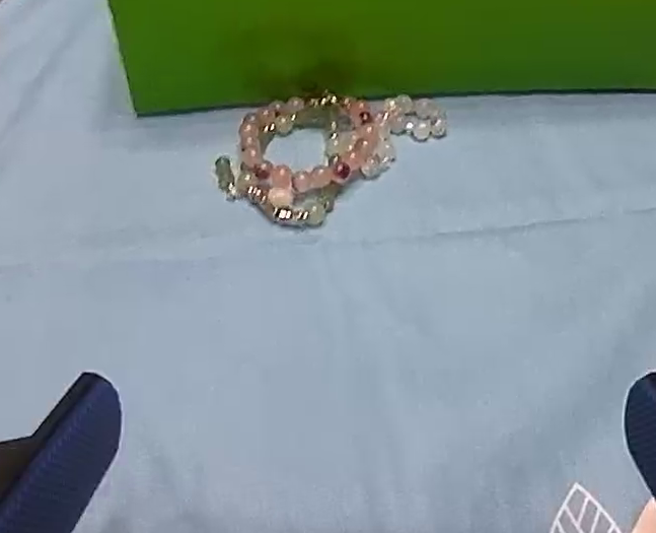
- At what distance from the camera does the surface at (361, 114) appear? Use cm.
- 24.7 cm.
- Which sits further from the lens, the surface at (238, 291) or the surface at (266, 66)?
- The surface at (266, 66).
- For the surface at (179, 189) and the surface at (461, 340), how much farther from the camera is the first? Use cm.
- 3.4 cm.
